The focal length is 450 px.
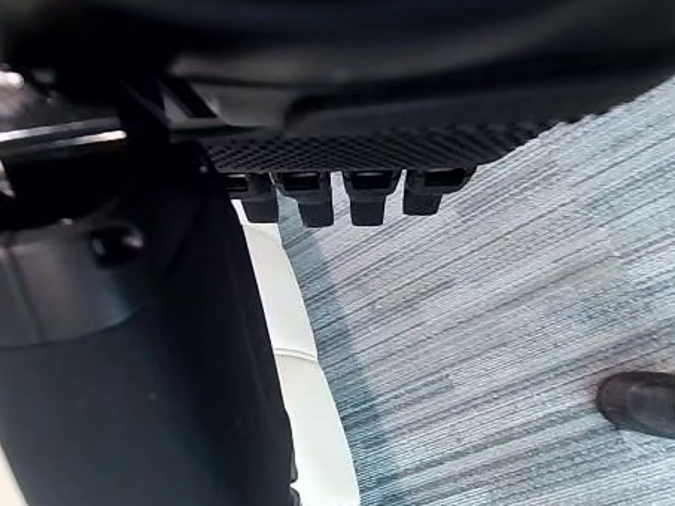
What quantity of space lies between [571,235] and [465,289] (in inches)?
5.85

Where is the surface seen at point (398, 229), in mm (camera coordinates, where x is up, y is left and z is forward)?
(35, -96, 720)

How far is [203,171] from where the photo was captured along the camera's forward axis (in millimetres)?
61

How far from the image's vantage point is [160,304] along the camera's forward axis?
0.047 meters

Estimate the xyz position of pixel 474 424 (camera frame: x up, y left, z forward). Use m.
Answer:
(-0.229, -0.182, 0.594)

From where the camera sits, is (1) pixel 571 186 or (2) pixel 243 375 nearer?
(2) pixel 243 375

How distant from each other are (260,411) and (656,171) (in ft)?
2.177

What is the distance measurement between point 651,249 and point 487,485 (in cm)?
35.5

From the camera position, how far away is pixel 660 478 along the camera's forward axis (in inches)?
20.03

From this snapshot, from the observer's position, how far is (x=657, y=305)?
54.2 centimetres

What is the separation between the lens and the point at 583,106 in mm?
57

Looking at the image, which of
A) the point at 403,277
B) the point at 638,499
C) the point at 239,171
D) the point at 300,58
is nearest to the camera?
the point at 300,58

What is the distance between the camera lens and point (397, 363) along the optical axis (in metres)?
0.656

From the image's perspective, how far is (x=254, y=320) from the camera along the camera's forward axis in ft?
0.225

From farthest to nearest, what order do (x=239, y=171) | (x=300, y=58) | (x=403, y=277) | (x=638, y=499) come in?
(x=403, y=277)
(x=638, y=499)
(x=239, y=171)
(x=300, y=58)

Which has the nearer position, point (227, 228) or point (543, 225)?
point (227, 228)

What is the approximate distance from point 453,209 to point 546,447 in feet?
1.129

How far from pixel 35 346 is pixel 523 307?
62.9 centimetres

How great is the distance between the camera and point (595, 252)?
0.584 metres

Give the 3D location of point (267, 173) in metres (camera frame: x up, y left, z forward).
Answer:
(0.014, 0.013, 0.082)

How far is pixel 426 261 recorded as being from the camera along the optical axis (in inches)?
26.88

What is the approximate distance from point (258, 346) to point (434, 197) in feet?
0.217

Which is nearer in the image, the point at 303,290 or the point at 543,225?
the point at 543,225
